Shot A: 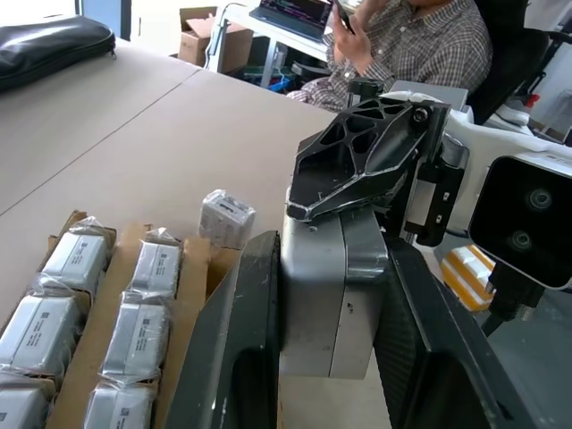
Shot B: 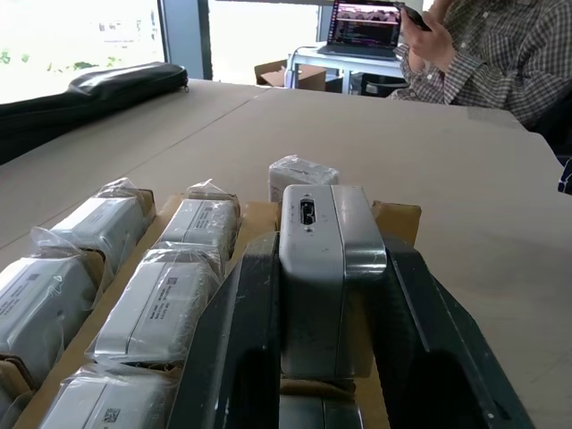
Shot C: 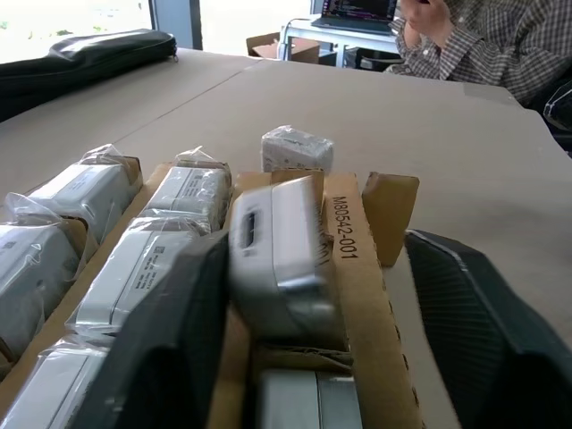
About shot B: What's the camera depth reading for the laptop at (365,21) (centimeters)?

130

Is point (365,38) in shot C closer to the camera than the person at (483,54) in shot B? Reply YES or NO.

NO

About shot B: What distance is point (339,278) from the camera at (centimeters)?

7

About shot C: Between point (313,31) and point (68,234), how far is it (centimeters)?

132

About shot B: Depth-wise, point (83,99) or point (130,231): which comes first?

point (130,231)

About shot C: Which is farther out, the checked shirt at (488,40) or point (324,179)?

checked shirt at (488,40)

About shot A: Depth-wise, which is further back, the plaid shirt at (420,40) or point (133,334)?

plaid shirt at (420,40)

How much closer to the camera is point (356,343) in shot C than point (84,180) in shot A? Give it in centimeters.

22

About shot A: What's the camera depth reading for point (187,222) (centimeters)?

31

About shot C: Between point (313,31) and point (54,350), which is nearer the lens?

point (54,350)

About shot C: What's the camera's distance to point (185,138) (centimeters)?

30

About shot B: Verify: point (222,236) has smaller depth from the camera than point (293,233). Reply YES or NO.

NO

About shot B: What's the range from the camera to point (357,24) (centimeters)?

131

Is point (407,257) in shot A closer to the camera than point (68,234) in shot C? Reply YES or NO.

YES

